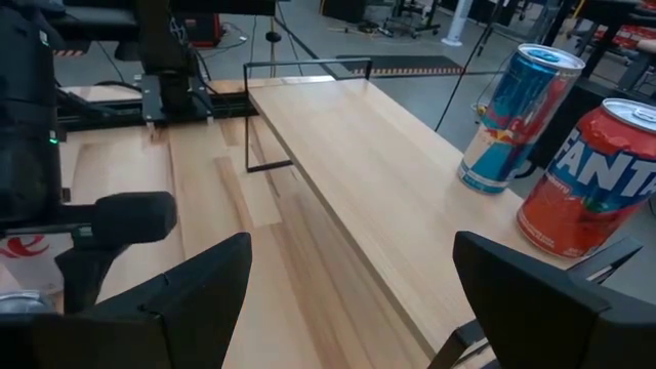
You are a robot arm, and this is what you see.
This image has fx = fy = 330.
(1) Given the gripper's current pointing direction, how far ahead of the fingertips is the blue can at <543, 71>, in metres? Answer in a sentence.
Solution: Projected onto the approach axis, the distance from the fingertips to the blue can at <543, 71> comes to 0.183 m.
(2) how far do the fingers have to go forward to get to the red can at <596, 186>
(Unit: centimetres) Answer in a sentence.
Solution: The along-axis distance from the fingertips to the red can at <596, 186> works out to 12.8 cm.
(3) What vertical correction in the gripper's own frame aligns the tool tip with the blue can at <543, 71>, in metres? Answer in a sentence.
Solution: For the arm to point straight at the blue can at <543, 71>, its up/down shift in the gripper's frame is 0.050 m up.
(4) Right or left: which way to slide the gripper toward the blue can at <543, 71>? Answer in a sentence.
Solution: For alignment with the blue can at <543, 71>, the direction of travel is right.
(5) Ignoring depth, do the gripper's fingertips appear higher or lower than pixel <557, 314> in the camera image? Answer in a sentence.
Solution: The gripper's fingertips are higher in the camera image.
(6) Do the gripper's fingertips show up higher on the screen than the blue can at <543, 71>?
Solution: No.
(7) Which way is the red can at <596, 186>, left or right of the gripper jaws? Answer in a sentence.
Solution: To grasp the red can at <596, 186>, the jaws have to slide right.
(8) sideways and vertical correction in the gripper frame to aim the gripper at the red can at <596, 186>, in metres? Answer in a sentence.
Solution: To center the red can at <596, 186> on the tool axis, the gripper moves 0.185 m right and 0.027 m down.
